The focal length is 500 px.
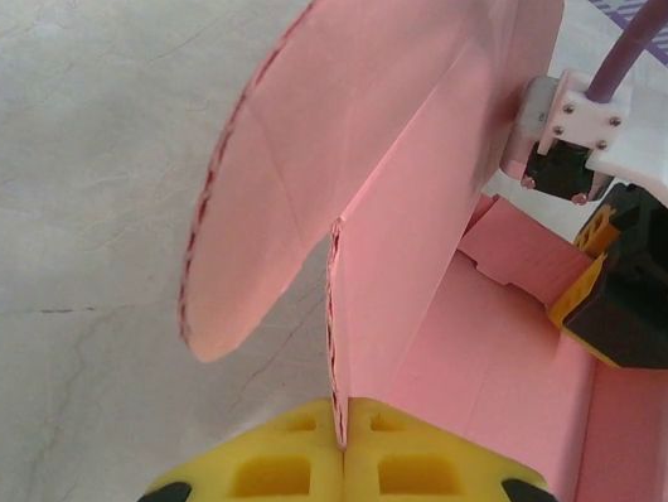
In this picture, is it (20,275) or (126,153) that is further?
(126,153)

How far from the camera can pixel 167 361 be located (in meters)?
0.186

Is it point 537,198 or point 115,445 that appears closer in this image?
point 115,445

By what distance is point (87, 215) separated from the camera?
0.669 ft

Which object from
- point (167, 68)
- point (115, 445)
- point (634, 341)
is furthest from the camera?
point (167, 68)

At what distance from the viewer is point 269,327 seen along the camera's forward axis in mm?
207

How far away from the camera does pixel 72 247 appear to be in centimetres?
19.5

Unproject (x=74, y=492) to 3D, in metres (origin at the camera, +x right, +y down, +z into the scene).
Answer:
(-0.082, 0.076, 0.157)

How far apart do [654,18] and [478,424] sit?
169 millimetres

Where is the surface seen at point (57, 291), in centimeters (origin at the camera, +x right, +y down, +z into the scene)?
(-10.3, 1.5, 18.5)

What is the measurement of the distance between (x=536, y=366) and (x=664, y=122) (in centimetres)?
12.7

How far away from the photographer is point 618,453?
0.211 metres

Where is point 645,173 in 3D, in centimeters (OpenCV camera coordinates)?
(10.3, -2.6, 16.0)

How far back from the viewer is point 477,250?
0.257 metres

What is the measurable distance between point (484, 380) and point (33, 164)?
221 millimetres

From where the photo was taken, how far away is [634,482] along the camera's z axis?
0.643 feet

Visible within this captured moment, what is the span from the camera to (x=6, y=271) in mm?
182

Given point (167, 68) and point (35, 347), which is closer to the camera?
point (35, 347)

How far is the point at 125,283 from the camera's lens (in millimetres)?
195

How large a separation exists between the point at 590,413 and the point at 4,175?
0.935 feet

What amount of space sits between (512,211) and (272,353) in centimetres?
13.0

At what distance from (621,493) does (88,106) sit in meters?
0.286

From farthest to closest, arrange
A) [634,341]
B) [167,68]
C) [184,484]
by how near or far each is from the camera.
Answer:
[167,68]
[634,341]
[184,484]
